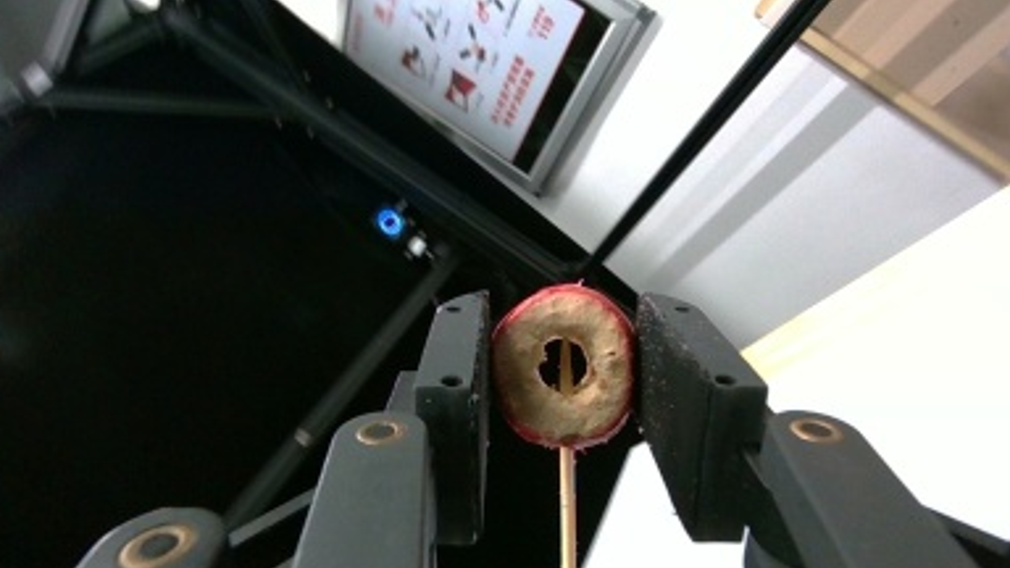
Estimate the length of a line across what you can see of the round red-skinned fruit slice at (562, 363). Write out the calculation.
Real span ≈ 3.2 cm
Edge pixels: (562, 285), (562, 445)
Span in pixels = 445 - 285 = 160 px
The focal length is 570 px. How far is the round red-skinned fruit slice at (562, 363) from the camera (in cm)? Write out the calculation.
Depth = focal length * real span / span in pixels = 570 * 3.2 / 160 = 11.4 cm
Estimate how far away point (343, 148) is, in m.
1.587
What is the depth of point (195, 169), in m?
1.515
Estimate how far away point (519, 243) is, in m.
1.663
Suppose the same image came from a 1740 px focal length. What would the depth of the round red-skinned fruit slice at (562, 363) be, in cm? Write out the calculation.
Depth = focal length * real span / span in pixels = 1740 * 3.2 / 160 = 34.8 cm
